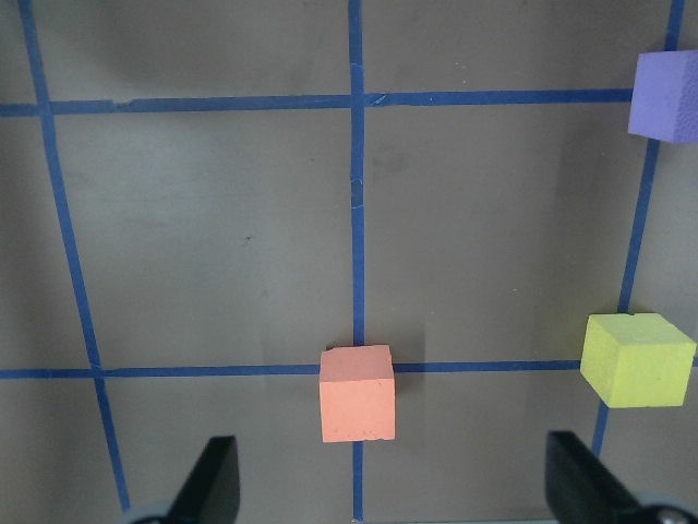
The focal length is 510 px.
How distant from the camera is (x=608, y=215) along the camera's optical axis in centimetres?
42.7

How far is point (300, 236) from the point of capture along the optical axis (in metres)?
0.432

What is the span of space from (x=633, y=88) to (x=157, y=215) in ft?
1.294

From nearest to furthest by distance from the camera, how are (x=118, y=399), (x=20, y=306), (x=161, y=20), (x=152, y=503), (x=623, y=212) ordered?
(x=161, y=20) → (x=623, y=212) → (x=20, y=306) → (x=118, y=399) → (x=152, y=503)

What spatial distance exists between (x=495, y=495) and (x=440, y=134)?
37.3cm

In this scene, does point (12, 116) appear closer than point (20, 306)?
Yes

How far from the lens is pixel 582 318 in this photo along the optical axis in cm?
45.9

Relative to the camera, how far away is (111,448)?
0.507 m

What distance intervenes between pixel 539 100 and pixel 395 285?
0.620 ft

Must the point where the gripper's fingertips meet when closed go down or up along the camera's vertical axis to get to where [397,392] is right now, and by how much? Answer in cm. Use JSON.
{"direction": "down", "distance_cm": 6.7}

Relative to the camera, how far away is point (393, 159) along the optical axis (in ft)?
1.347

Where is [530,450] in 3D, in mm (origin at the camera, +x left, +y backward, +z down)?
(-180, -508, 188)

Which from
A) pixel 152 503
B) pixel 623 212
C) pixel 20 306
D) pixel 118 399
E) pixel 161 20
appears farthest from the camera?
pixel 152 503

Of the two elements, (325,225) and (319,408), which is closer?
(325,225)

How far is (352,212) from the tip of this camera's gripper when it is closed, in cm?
28.3

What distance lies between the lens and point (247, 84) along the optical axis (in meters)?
0.391

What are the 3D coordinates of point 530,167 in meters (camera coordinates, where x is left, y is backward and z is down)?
(-0.146, -0.413, -0.077)

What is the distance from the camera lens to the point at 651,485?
52.3cm

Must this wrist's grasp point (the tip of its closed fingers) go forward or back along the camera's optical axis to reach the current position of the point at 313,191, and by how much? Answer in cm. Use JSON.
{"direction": "forward", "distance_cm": 25.9}

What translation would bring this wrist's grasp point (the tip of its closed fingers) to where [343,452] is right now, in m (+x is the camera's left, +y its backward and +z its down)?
(0.020, -0.349, 0.133)

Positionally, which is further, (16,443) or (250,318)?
(16,443)

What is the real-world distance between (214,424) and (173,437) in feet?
0.146

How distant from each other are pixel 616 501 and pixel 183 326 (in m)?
0.410

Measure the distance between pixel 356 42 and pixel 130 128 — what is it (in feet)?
0.621

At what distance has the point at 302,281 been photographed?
1.465ft

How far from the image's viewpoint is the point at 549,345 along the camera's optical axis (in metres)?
0.468

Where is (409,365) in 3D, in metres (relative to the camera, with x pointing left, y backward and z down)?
(-0.054, -0.475, 0.096)
